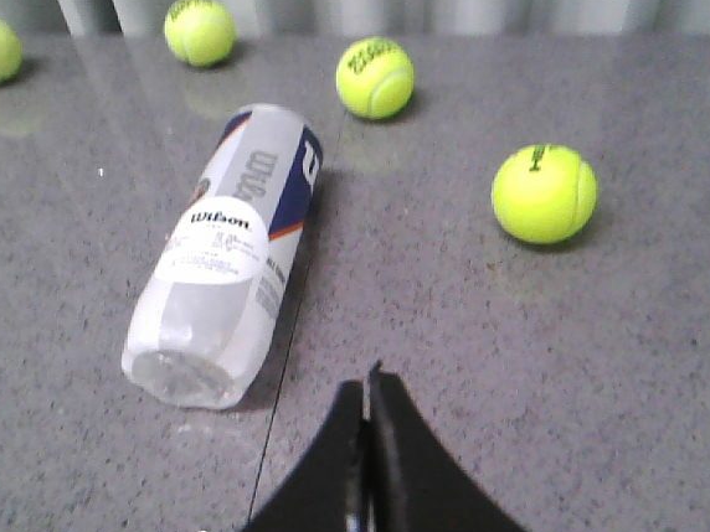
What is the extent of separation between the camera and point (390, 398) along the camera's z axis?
0.337ft

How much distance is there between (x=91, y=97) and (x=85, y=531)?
43.1cm

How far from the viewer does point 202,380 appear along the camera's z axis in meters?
0.318

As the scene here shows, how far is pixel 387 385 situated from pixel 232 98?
517 mm

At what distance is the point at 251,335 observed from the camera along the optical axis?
31.2cm

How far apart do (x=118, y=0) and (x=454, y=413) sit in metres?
0.601

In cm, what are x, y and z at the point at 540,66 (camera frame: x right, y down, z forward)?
(18.0, -19.3, 59.1)

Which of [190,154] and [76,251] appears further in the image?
[190,154]

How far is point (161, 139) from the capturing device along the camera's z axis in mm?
535

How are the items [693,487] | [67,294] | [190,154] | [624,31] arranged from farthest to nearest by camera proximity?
1. [624,31]
2. [190,154]
3. [67,294]
4. [693,487]

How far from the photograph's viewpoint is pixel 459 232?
1.417 ft

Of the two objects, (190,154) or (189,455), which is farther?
(190,154)

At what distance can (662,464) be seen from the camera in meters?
0.309

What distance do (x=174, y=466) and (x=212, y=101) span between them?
1.198 ft

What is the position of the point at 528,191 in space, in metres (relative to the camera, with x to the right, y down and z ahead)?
(0.108, -0.047, 0.382)

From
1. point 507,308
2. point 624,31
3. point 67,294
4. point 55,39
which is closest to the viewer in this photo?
point 507,308

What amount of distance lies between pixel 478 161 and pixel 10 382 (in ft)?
1.179

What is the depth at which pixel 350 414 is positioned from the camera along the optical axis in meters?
0.098

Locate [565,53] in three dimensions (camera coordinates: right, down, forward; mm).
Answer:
(208, -210, 604)

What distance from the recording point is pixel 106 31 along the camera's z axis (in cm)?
71.8

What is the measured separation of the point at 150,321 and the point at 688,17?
63.8cm

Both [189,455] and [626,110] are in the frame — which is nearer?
[189,455]

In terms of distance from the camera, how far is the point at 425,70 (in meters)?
0.597
